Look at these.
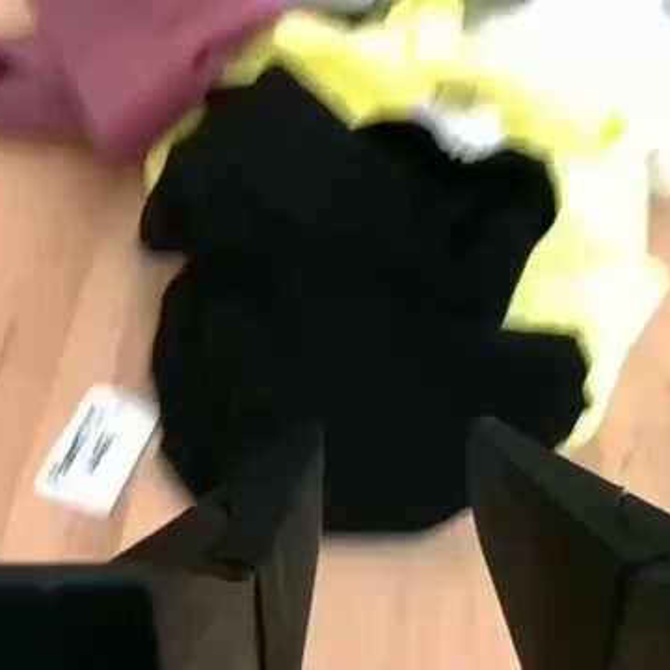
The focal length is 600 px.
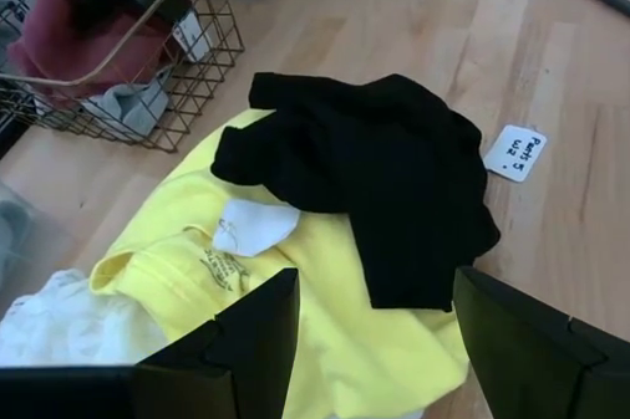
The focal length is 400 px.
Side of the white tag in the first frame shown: left.
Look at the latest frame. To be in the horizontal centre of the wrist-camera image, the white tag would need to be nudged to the left.
